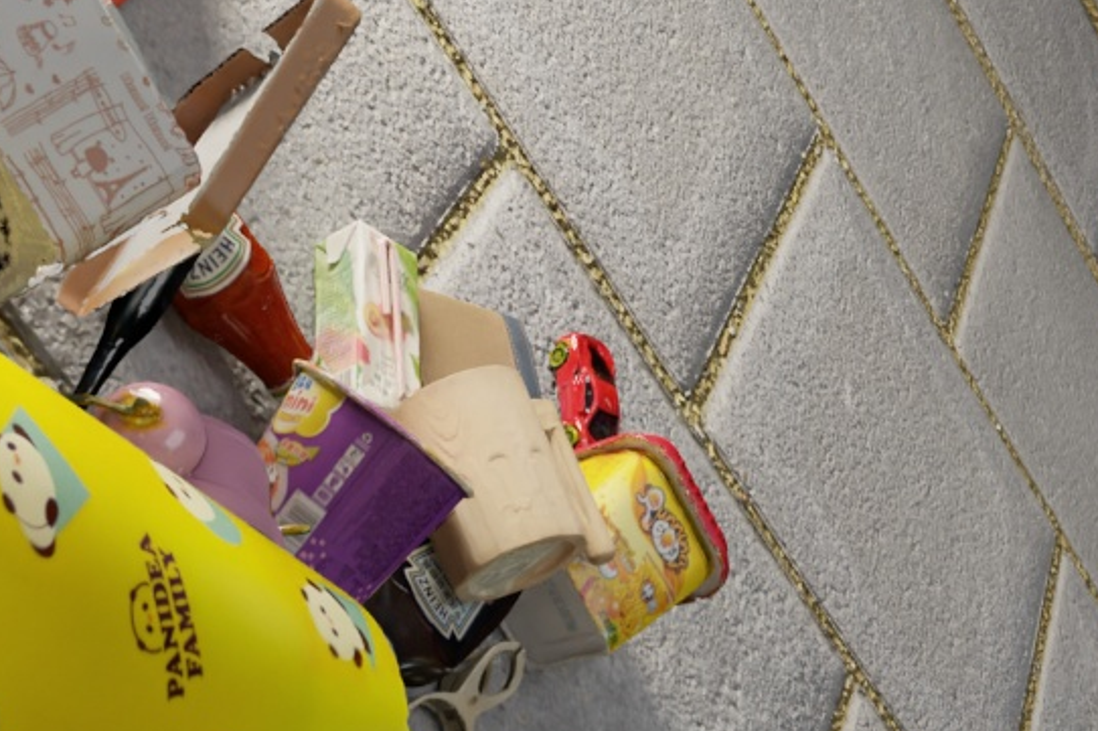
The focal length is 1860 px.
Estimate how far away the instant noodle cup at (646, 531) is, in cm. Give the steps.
Endpoints: (504, 626), (708, 507)
Real size ≈ 14.4 cm
Size in pixels = √((708 - 504)² + (626 - 507)²) = 236 px
Depth = focal length × real size / size in pixels = 1860 × 14.4 / 236 = 113.5 cm
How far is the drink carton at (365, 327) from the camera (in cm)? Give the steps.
Endpoints: (367, 223), (367, 401)
Real size ≈ 10.2 cm
Size in pixels = 401 - 223 = 178 px
Depth = focal length × real size / size in pixels = 1860 × 10.2 / 178 = 106.6 cm
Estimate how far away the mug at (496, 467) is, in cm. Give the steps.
Endpoints: (450, 373), (535, 584)
Real size ≈ 12.6 cm
Size in pixels = √((535 - 450)² + (584 - 373)²) = 227 px
Depth = focal length × real size / size in pixels = 1860 × 12.6 / 227 = 103.2 cm
